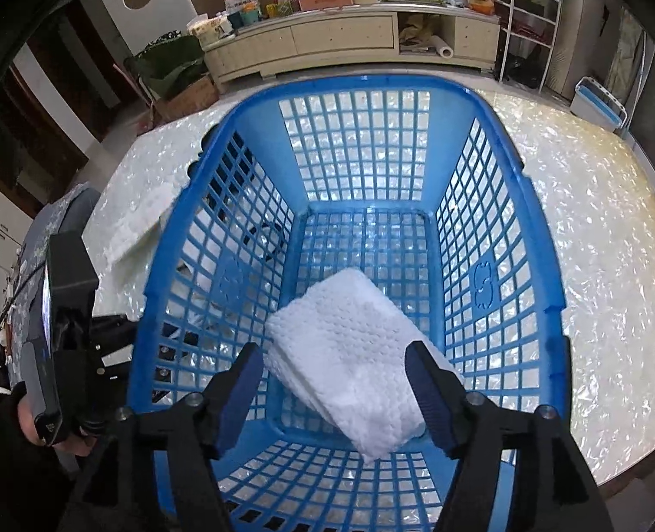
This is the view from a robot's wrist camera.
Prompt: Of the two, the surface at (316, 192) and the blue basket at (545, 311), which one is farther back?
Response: The surface at (316, 192).

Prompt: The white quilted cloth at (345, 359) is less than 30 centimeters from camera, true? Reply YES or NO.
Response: YES.

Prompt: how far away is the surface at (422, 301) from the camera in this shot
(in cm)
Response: 21.0 centimeters.

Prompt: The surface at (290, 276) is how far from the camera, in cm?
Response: 23.9 centimeters.

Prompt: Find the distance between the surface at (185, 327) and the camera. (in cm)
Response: 12.6 centimeters.

